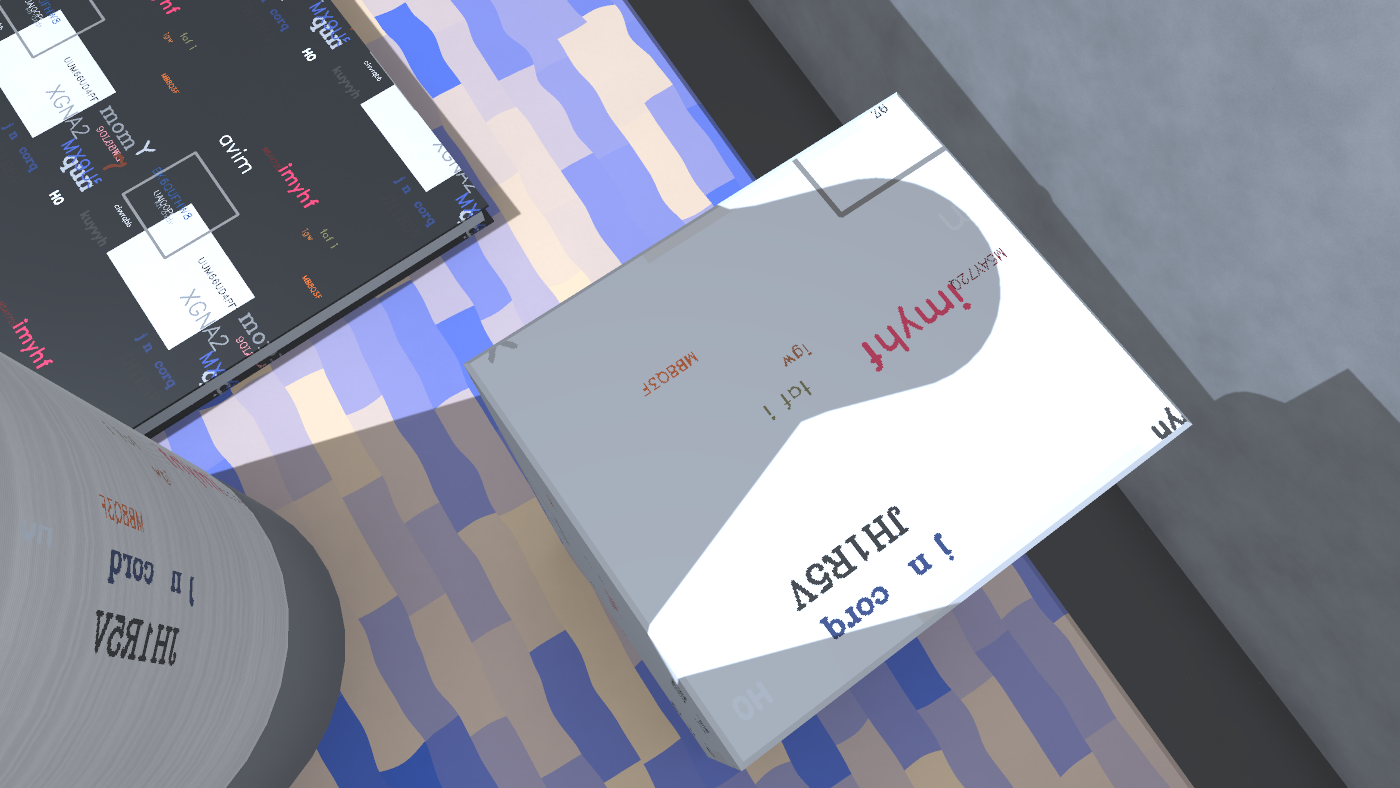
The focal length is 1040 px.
[request] The box @ (816, 424) vs point (143, 487), which is nearer the lens? Format: JSON
[reply] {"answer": "box @ (816, 424)"}
[request] I'd like the distance from the camera to point (949, 530). Measure in millimetres. Roughly is fine. Format: JSON
[reply] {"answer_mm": 137}
[request] Depth of point (875, 513) from the viewer in millimetres? Roughly is fine. Format: JSON
[reply] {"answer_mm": 138}
[request] What's the range from the camera to point (1009, 260) in millimetres? Roughly is fine. Format: JSON
[reply] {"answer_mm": 150}
[request] distance from camera to point (131, 104) in millimetres? Roughly is fine. Format: JSON
[reply] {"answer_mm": 291}
[request] Camera-to-point (327, 215) range in millimetres? Roughly is fine. Format: JSON
[reply] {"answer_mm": 281}
[request] Say the depth of point (711, 290). Measure in millimetres. Roughly is fine. Format: JSON
[reply] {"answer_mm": 148}
[request] Now find how far point (327, 215) is from the box @ (816, 424). Measure in millimetres. Roughly is fine. Format: JSON
[reply] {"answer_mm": 189}
